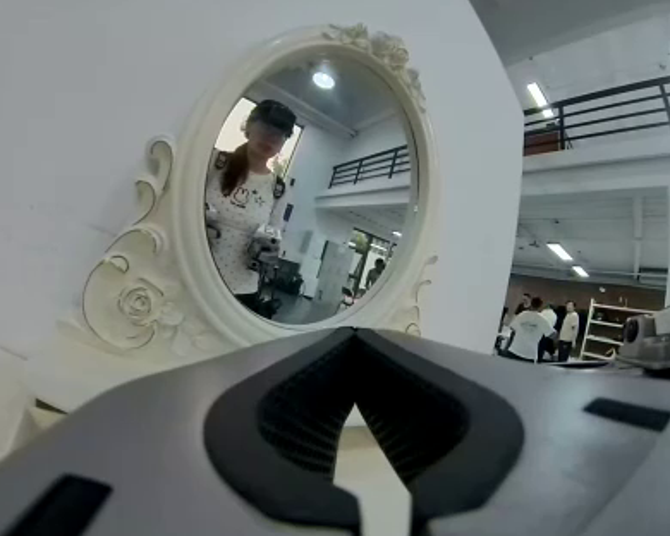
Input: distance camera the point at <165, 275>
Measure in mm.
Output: It's about 351 mm away.
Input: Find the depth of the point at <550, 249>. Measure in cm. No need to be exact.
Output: That's 424 cm.
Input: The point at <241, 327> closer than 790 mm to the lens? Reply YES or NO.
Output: YES
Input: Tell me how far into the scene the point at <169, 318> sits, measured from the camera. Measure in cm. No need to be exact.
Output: It's 36 cm away.
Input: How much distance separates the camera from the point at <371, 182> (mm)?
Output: Its depth is about 543 mm.
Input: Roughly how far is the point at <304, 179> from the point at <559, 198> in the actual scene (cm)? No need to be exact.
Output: Roughly 326 cm.
